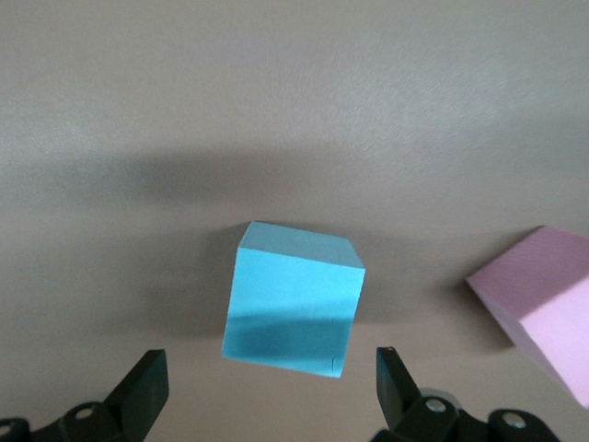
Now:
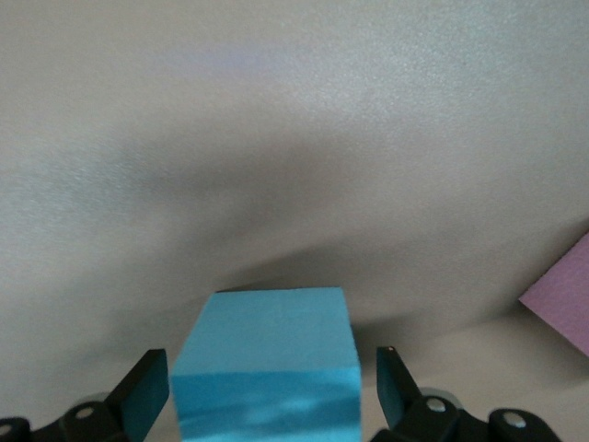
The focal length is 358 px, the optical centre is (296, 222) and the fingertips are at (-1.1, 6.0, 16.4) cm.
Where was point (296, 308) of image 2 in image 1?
[318, 240]
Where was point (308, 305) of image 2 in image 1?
[326, 240]
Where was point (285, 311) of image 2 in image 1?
[310, 240]
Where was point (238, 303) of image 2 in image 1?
[274, 229]
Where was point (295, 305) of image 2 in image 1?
[317, 239]
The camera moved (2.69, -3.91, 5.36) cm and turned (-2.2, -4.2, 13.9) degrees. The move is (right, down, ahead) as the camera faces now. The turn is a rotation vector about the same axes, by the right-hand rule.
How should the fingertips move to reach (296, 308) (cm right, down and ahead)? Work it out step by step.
In image 1: (318, 240)
Lens distortion: small
Corrected for the turn = (318, 240) rotated by (2.2, 4.2, -13.9) degrees = (346, 217)
Shift in y = 217 - 308 = -91 px
Pixels from centre = 217 - 222 = -5 px
Depth = (focal length * move down - pixels from centre * move ahead) / shift = (358 * (-3.91) - (-5) * 5.36) / (-91) = (-1399.78 - (-26.8)) / (-91) = -1372.98 / (-91) = 15.1 cm
Right of the camera = (x - centre x) * depth / focal length = (296 - 296) * 15.1 / 358 = 0.0 cm
Down from the camera = (y - centre y) * depth / focal length = (308 - 222) * 15.1 / 358 = 3.6 cm
Offset = (right, down, depth) - fingertips = (0.0, 3.6, 15.1) - (-1.1, 6.0, 16.4) = (1.1, -2.4, -1.3) cm
Between the fingers? no
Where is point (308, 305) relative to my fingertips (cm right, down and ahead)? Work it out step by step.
In image 1: (326, 240)
Lens distortion: small
Corrected for the turn = (326, 240) rotated by (2.2, 4.2, -13.9) degrees = (354, 215)
Shift in y = 215 - 305 = -90 px
Pixels from centre = 215 - 222 = -7 px
Depth = (focal length * move down - pixels from centre * move ahead) / shift = (358 * (-3.91) - (-7) * 5.36) / (-90) = (-1399.78 - (-37.52)) / (-90) = -1362.26 / (-90) = 15.1 cm
Right of the camera = (x - centre x) * depth / focal length = (308 - 296) * 15.1 / 358 = 0.5 cm
Down from the camera = (y - centre y) * depth / focal length = (305 - 222) * 15.1 / 358 = 3.5 cm
Offset = (right, down, depth) - fingertips = (0.5, 3.5, 15.1) - (-1.1, 6.0, 16.4) = (1.6, -2.5, -1.3) cm
Between the fingers? no
